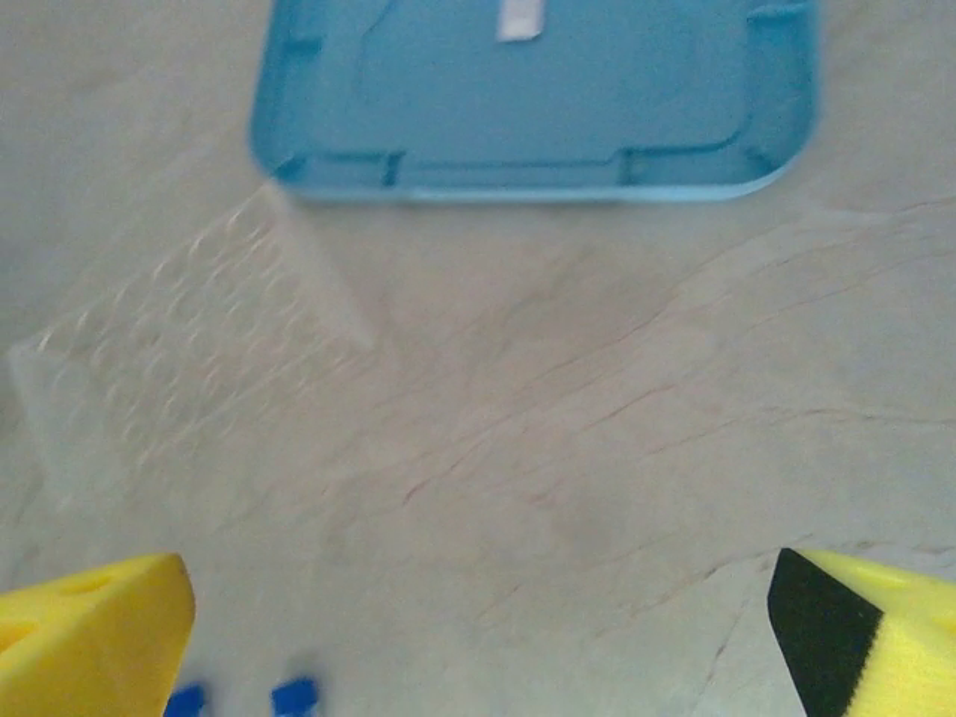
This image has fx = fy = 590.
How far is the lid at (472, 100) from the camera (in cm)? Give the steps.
True size: about 24.5 cm
Endpoints: (256, 100), (816, 100)
Size in pixels = 816 - 256 = 560 px
Depth = focal length * true size / size in pixels = 590 * 24.5 / 560 = 25.8 cm
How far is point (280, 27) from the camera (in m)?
0.293
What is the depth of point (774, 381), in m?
0.218
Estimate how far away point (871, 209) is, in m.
0.227
